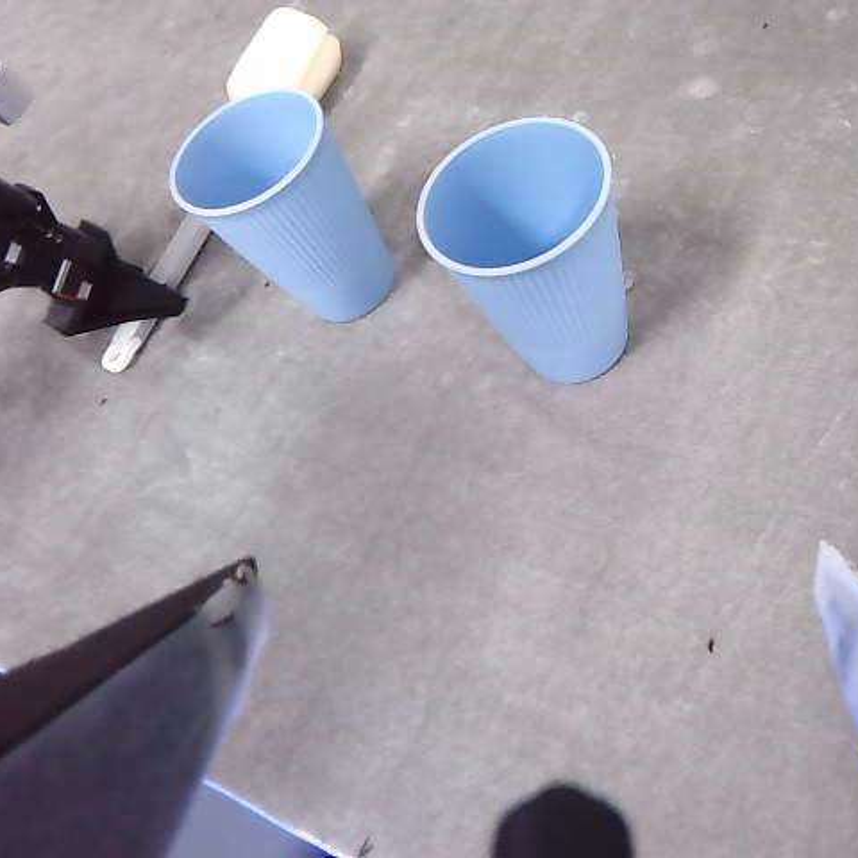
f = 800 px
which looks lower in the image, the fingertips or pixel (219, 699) Pixel (219, 699)
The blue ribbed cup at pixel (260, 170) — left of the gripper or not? Yes
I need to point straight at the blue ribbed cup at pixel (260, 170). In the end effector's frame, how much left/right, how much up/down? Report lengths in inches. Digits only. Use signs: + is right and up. [-6.0, 1.7]
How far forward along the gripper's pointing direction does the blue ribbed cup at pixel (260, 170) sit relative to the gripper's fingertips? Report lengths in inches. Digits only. 13.2
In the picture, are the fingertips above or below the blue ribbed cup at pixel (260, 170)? Below
